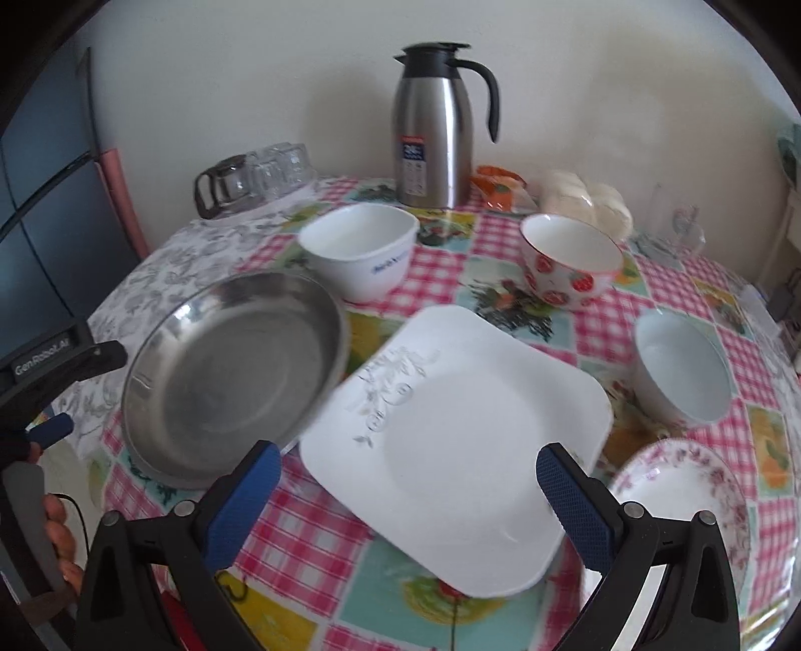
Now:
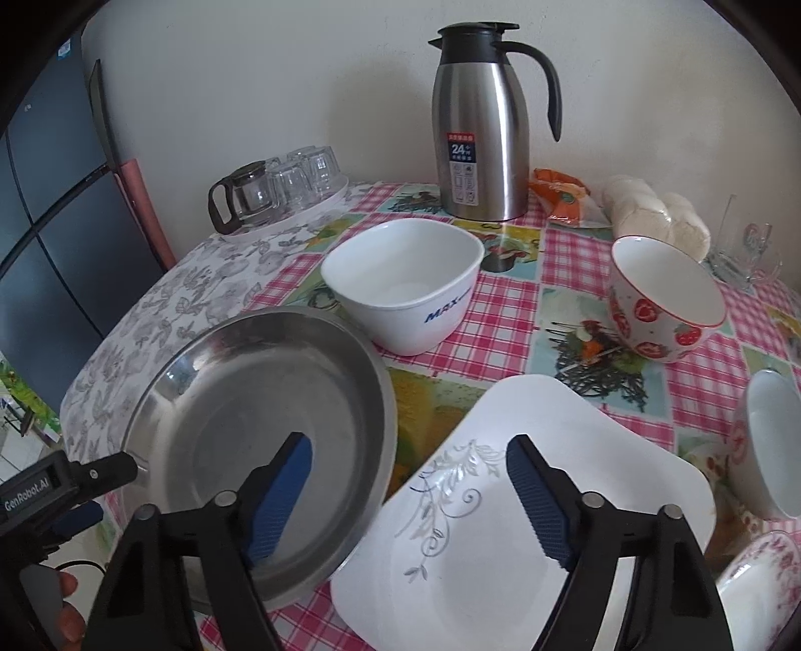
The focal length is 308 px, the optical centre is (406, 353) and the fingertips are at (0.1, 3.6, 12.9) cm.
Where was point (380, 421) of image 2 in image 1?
[338, 334]
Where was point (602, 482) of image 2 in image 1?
[509, 384]
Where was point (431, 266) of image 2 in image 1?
[378, 234]
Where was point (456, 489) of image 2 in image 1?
[392, 383]
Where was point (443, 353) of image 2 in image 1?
[388, 301]
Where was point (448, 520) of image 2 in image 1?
[387, 405]
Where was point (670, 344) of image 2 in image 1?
[568, 291]
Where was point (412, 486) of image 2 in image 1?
[359, 375]
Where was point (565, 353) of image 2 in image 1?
[483, 301]
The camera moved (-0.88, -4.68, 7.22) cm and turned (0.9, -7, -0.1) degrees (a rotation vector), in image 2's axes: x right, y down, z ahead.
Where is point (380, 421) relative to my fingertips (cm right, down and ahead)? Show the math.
Match in image 1: (338, 334)
Lens distortion: small
With the camera's turn undone = (338, 334) rotated by (-0.9, 7, 0.1) degrees = (377, 339)
Shift in y = 339 - 421 = -82 px
Pixels from centre = 339 - 353 = -14 px
Depth = (focal length · move down - pixels from centre · move ahead) / shift = (308 · (-4.68) - (-14) · 7.22) / (-82) = (-1441.44 - (-101.08)) / (-82) = -1340.36 / (-82) = 16.3 cm
Right of the camera = (x - centre x) · depth / focal length = (380 - 406) · 16.3 / 308 = -1.4 cm
Down from the camera = (y - centre y) · depth / focal length = (421 - 353) · 16.3 / 308 = 3.6 cm
From the fingertips = (right, down, depth) - fingertips = (-1.4, 3.6, 16.3) - (0.1, 3.6, 12.9) = (-1.5, 0.0, 3.4) cm
If I closed now, would that point be between the fingertips? no
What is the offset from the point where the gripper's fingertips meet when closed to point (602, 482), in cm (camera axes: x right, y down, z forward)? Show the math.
Match in image 1: (509, 384)
Lens distortion: too large to triangulate
Estimated depth ≈ 13.7 cm
Right of the camera ≈ 11.1 cm
Down from the camera ≈ 7.3 cm
From the fingertips = (right, down, depth) - fingertips = (11.1, 7.3, 13.7) - (0.1, 3.6, 12.9) = (11.0, 3.7, 0.8) cm
If I closed now, would that point be between the fingertips? no
